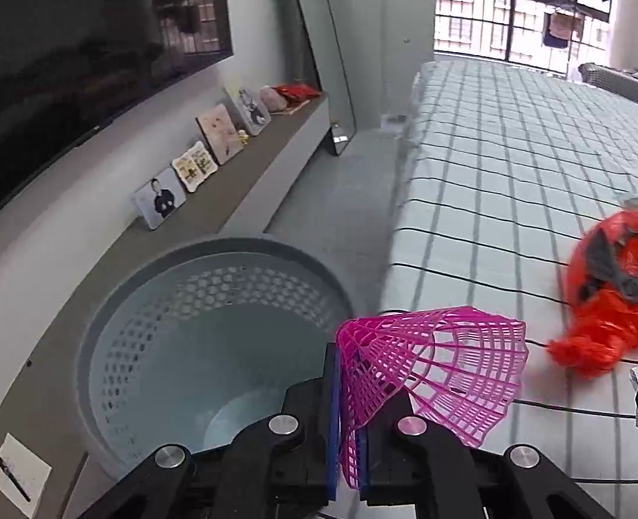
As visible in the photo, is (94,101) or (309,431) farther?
(94,101)

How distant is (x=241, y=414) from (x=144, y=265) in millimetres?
244

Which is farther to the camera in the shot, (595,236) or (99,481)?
(99,481)

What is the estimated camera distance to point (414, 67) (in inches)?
81.09

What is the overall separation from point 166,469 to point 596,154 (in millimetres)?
612

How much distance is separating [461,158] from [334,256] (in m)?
0.993

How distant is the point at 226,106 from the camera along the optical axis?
130.1cm

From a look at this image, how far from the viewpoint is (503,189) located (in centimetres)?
35.4

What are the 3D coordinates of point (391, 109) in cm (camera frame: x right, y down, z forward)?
(48.3, -102.8, 230.1)

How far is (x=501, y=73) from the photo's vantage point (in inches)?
31.04

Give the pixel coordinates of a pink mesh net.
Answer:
[435, 369]

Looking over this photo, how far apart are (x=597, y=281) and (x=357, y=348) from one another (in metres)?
0.209

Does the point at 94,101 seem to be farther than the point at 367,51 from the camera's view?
No

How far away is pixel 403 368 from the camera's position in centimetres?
9.9

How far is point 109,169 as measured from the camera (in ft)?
2.846

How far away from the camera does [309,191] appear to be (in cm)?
175.0

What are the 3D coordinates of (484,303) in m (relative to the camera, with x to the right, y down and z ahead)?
(0.119, 0.032, 0.243)

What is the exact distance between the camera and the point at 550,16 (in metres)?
2.320
